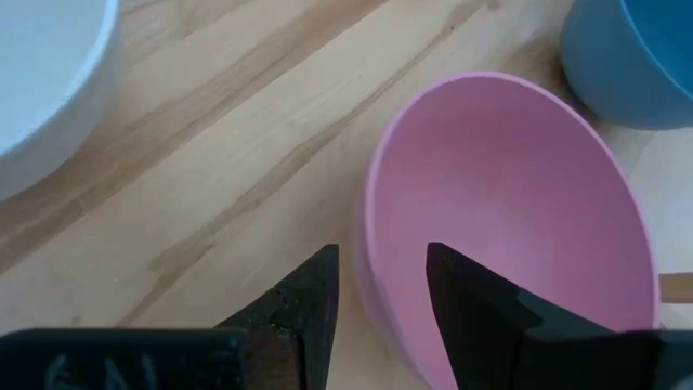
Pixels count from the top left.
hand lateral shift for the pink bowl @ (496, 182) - right by 75 mm
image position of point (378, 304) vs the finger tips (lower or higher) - lower
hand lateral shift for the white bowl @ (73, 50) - left by 118 mm
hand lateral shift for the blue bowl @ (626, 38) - right by 164 mm
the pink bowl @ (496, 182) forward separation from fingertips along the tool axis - 94 mm
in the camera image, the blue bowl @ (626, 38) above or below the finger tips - above
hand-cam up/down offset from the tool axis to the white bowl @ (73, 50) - up by 62 mm
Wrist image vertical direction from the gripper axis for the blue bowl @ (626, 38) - up
